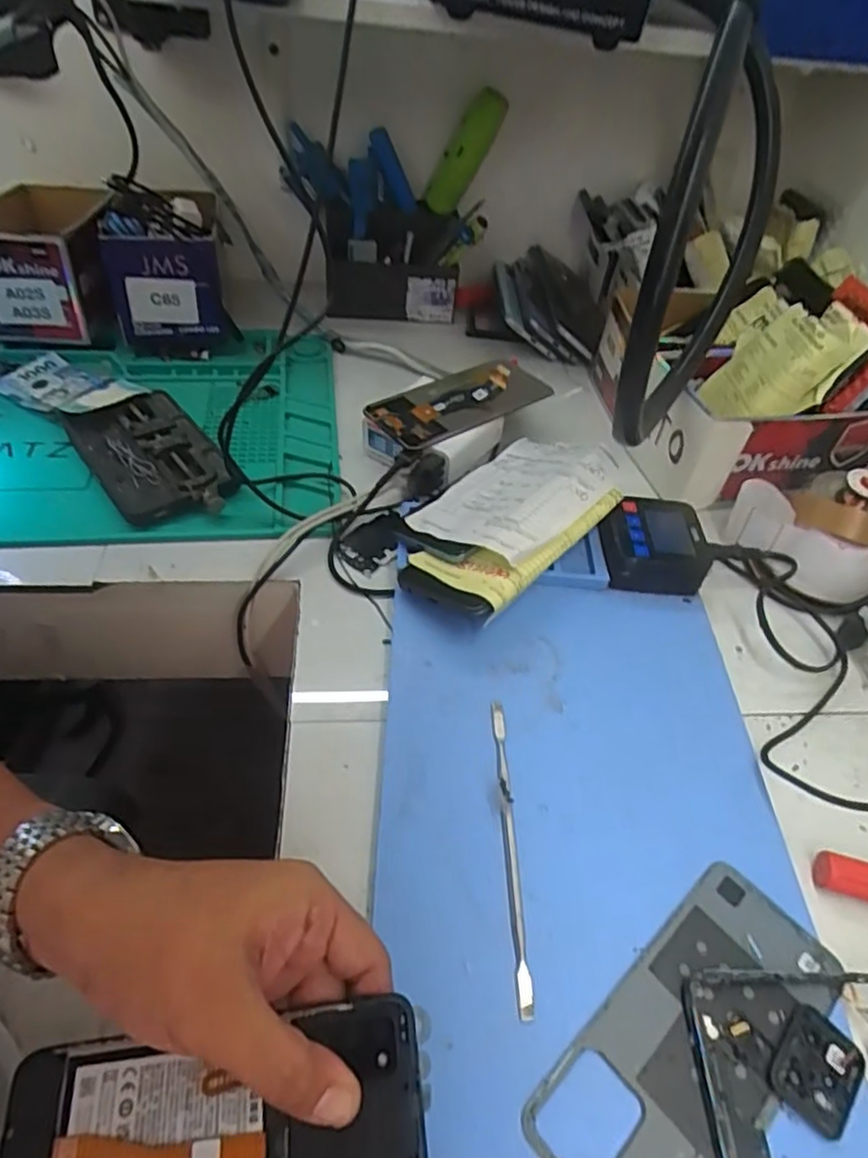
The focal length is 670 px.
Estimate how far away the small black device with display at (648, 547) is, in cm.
48.7
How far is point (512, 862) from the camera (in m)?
0.340
